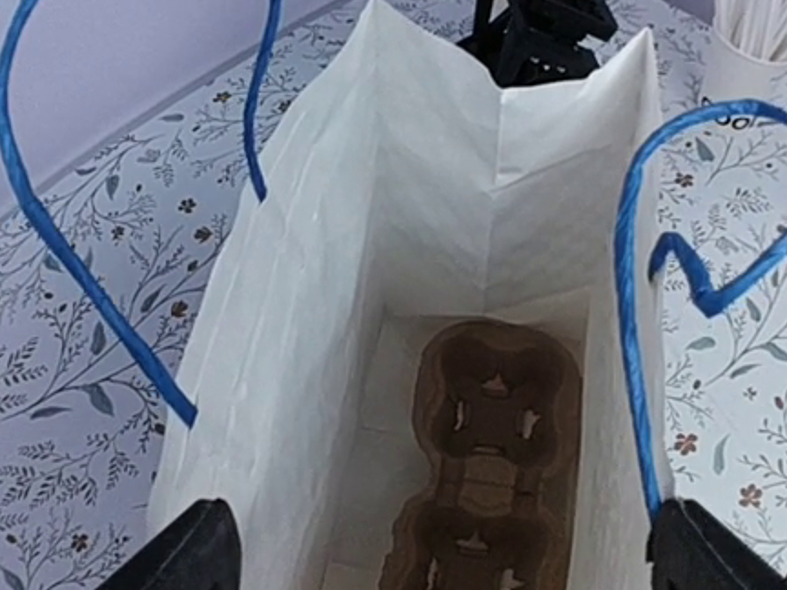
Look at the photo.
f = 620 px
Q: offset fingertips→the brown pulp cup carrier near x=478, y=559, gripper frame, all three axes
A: right 2.2 cm, down 26.2 cm and forward 16.8 cm
